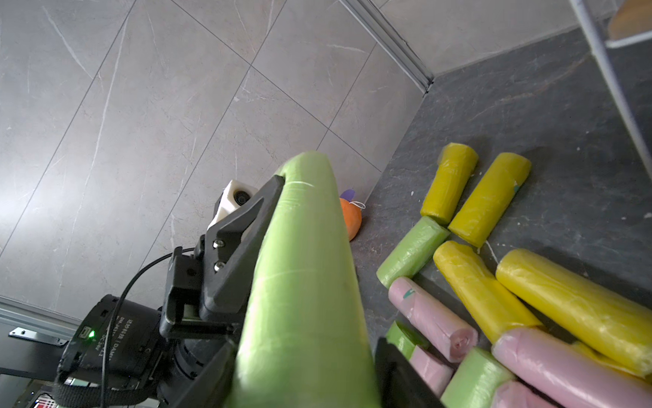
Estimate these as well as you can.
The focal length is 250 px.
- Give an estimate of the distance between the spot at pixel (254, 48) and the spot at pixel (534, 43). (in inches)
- 23.1 in
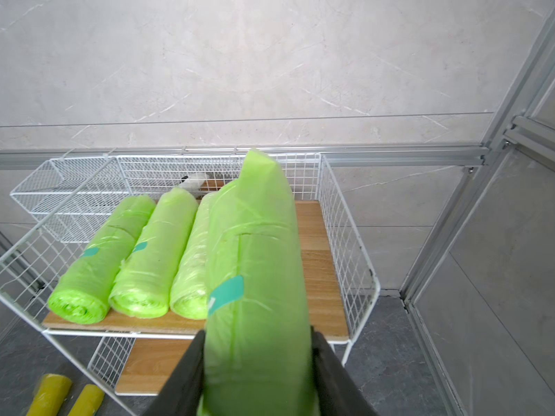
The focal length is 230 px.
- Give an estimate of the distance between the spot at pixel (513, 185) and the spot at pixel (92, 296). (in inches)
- 24.7 in
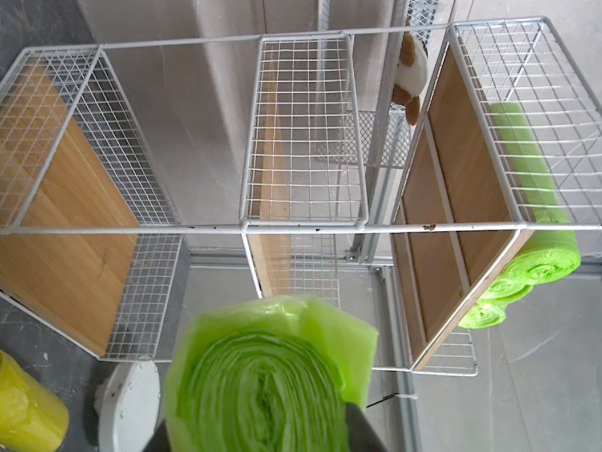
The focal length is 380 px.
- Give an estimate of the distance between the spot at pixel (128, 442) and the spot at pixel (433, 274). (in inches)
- 16.4 in
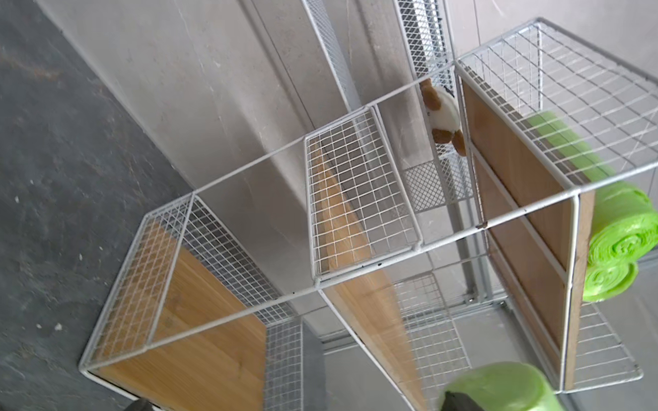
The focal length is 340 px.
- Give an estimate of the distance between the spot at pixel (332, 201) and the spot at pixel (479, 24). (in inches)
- 13.0 in
